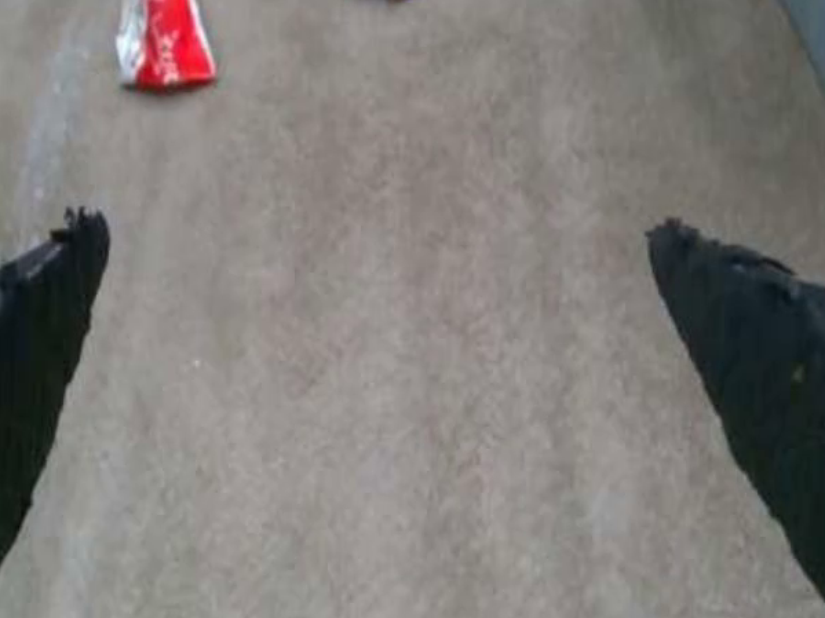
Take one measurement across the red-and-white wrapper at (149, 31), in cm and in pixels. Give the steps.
Real size ≈ 10.0 cm
Opposite edges: (117, 36), (202, 24)
Size in the image = √((202 − 117)² + (36 − 24)²) = 86 px
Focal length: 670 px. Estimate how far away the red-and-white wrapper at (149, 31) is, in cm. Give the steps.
Depth = focal length × real size ÷ size in the image = 670 × 10.0 ÷ 86 = 77.9 cm
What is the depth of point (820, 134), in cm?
52.7
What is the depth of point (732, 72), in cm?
57.9
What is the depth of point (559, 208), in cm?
53.8
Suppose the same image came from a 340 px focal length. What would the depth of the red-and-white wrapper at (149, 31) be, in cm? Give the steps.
Depth = focal length × real size ÷ size in the image = 340 × 10.0 ÷ 86 = 39.5 cm
